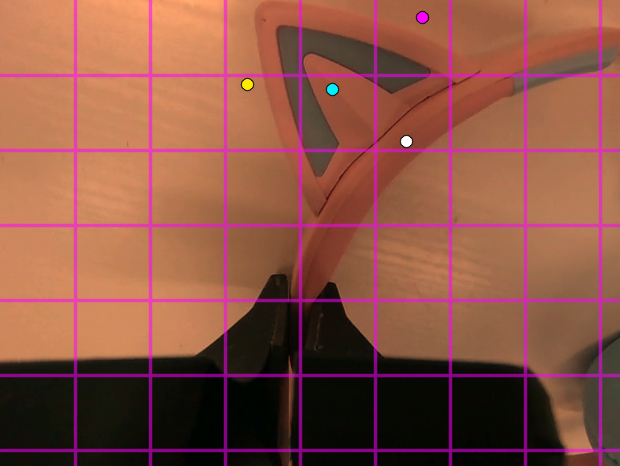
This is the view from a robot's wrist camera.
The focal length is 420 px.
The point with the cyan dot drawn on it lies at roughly 11 centimetres from the camera.
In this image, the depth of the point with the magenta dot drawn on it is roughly 12 centimetres.
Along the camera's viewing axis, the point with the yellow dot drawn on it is 12 centimetres out.
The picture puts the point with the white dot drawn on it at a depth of 11 centimetres.
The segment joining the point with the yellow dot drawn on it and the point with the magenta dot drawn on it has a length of 5 centimetres.
